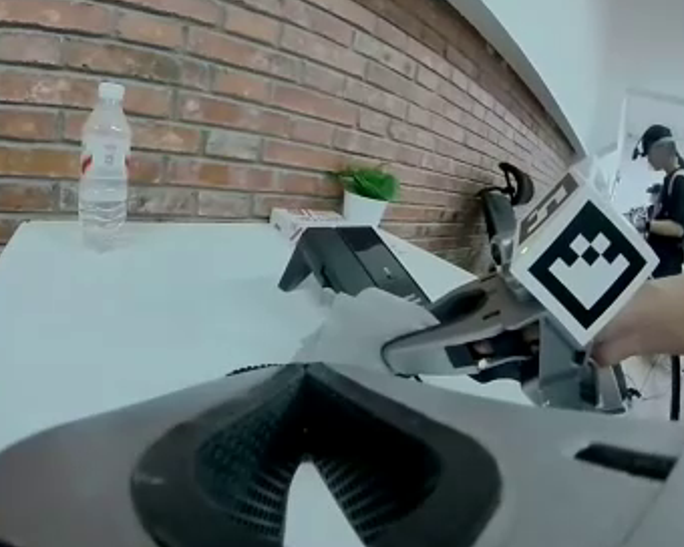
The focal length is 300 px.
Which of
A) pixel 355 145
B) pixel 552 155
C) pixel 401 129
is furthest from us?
pixel 552 155

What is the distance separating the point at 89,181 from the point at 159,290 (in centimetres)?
17.0

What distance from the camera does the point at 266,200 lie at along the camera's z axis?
62.3 cm

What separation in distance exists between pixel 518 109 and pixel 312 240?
1.436 meters

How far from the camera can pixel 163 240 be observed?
44.1 cm

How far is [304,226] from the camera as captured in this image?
1.921 feet

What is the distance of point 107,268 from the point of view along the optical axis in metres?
0.321

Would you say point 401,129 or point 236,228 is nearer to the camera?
point 236,228

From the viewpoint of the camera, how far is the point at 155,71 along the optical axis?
1.205 feet

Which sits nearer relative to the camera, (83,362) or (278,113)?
(83,362)

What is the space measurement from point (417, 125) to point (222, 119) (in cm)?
58.8

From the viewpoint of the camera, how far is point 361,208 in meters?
0.693

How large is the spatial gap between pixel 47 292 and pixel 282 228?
0.436 meters

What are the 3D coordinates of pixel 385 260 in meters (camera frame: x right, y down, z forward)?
(0.054, -0.016, 0.381)

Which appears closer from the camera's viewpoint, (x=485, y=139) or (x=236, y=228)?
(x=236, y=228)

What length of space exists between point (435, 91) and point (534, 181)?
1328 millimetres

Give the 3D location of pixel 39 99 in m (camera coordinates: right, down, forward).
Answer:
(-0.452, -0.245, 0.272)

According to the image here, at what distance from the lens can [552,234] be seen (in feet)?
0.498

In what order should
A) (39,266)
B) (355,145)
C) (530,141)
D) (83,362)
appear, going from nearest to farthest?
(83,362)
(39,266)
(355,145)
(530,141)

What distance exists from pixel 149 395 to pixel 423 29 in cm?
98.2

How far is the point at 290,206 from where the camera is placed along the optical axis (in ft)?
2.203

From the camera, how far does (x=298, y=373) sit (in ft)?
0.355

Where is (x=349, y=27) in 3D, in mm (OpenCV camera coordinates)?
(32, -545, 545)
